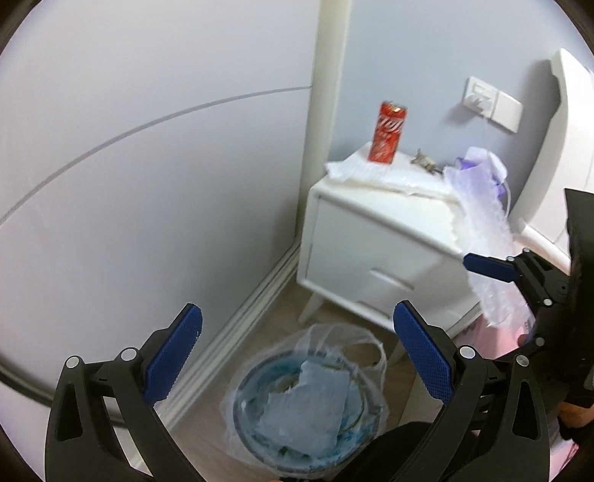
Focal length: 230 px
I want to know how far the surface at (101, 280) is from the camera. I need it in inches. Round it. around 9 in
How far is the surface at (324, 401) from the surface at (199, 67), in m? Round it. around 0.60 m
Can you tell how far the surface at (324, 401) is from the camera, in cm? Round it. around 38 cm
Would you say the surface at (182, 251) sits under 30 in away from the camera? yes
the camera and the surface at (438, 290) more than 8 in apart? yes
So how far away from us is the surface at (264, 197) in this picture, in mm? around 557 mm
